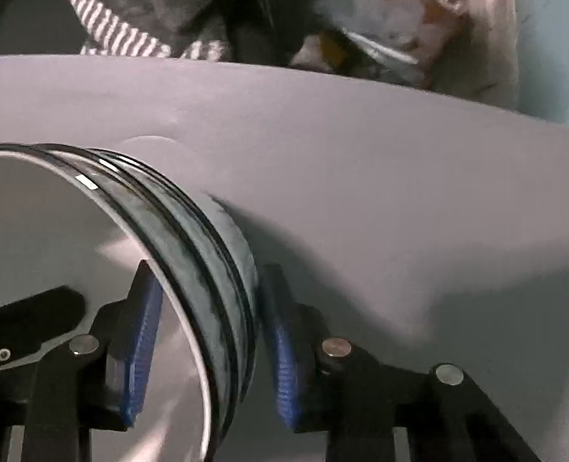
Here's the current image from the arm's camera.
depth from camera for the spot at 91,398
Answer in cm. approx. 6.4 cm
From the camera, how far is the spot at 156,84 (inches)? approx. 6.1 in
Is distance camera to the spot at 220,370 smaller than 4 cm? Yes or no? no
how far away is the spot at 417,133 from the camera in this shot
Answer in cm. approx. 14.3 cm
